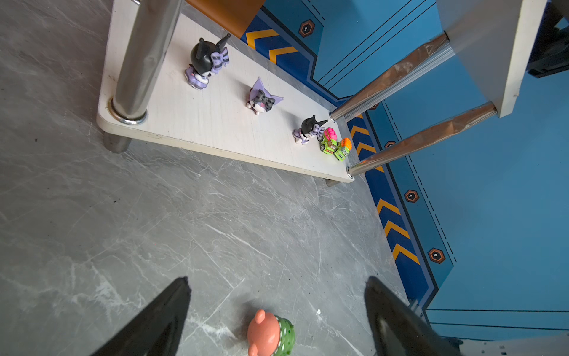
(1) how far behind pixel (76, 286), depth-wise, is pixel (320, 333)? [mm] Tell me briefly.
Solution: The range offset of pixel (320, 333) beyond pixel (76, 286) is 170 mm.
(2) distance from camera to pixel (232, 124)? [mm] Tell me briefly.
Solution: The distance between the lens and pixel (232, 124) is 278 mm.
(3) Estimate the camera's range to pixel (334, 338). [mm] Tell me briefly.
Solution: The camera's distance to pixel (334, 338) comes out to 359 mm.
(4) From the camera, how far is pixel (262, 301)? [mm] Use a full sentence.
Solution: From where the picture was taken, pixel (262, 301) is about 287 mm away.
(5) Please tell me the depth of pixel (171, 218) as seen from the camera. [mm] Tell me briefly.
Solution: The depth of pixel (171, 218) is 242 mm.
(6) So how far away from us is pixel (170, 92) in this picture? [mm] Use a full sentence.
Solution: In this image, the depth of pixel (170, 92) is roughly 227 mm.
